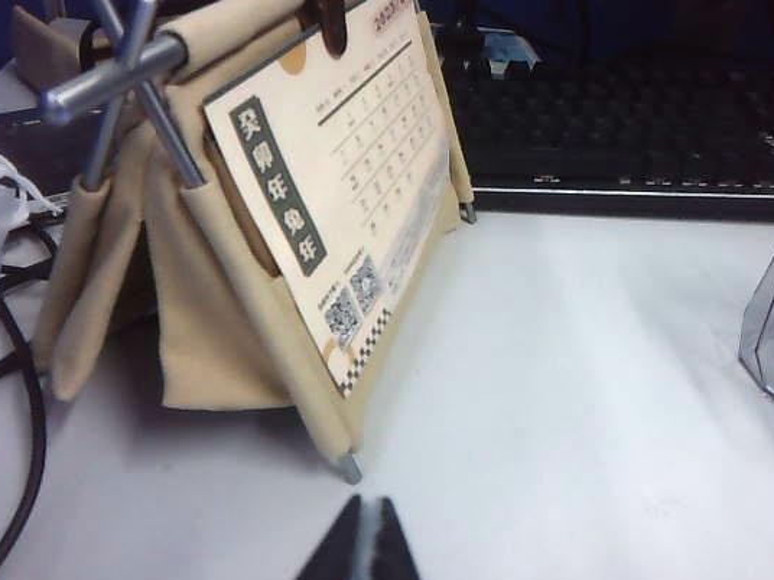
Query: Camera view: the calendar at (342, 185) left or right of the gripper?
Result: Left
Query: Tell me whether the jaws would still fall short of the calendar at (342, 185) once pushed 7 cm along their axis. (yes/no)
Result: Yes
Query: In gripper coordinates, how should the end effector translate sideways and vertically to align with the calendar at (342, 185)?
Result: 2.7 cm to the left and 2.1 cm down
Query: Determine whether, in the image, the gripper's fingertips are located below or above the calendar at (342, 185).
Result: Below
